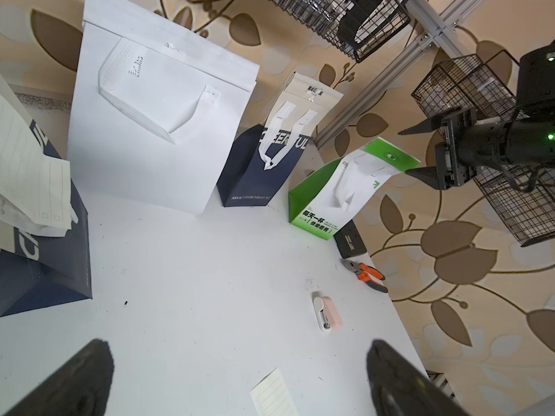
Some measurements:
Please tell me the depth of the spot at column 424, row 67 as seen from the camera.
Close to 0.767 metres.
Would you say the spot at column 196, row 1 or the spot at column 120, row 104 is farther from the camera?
It's the spot at column 196, row 1.
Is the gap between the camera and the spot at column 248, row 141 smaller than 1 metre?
yes
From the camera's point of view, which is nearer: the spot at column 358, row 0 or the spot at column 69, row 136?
It's the spot at column 69, row 136.
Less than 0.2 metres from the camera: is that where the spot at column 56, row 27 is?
no
